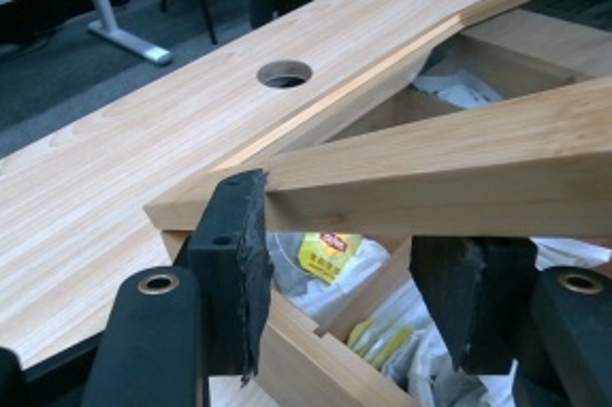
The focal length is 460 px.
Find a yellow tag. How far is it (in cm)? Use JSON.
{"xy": [327, 248], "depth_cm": 20.7}
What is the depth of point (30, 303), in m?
0.255
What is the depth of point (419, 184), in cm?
8.0
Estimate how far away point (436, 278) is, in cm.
9.8
